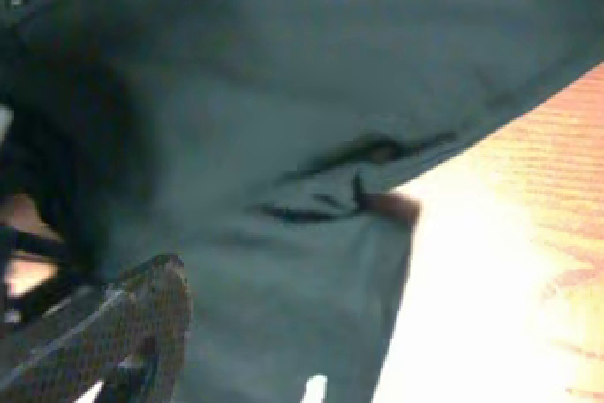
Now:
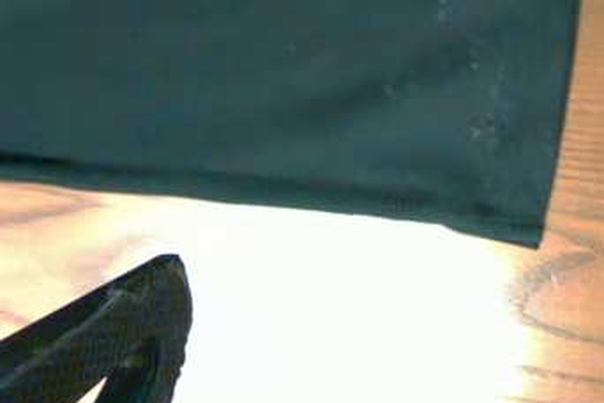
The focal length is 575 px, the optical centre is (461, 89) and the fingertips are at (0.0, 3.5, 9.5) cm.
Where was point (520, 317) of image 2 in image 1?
[525, 330]
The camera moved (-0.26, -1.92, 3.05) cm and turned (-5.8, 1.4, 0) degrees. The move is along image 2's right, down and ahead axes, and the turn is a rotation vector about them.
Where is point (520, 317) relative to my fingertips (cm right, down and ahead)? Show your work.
Same point in image 1: (525, 330)
Lens distortion: small
Corrected for the turn = (525, 330) rotated by (5.8, -1.4, 0) degrees = (509, 264)
Parallax in y = 264 - 317 = -53 px
Pixels from centre = 264 - 89 = 175 px
Depth = (focal length · move down - pixels from centre · move ahead) / parallax = (575 · (-1.92) - 175 · 3.05) / (-53) = (-1104 - 533.75) / (-53) = -1637.75 / (-53) = 30.9 cm
Right of the camera = (x - centre x) · depth / focal length = (520 - 461) · 30.9 / 575 = 3.2 cm
Down from the camera = (y - centre y) · depth / focal length = (317 - 89) · 30.9 / 575 = 12.3 cm
From the fingertips = (right, down, depth) - fingertips = (3.2, 12.3, 30.9) - (0.0, 3.5, 9.5) = (3.2, 8.8, 21.4) cm
Would the fingertips close on that exact spot? no
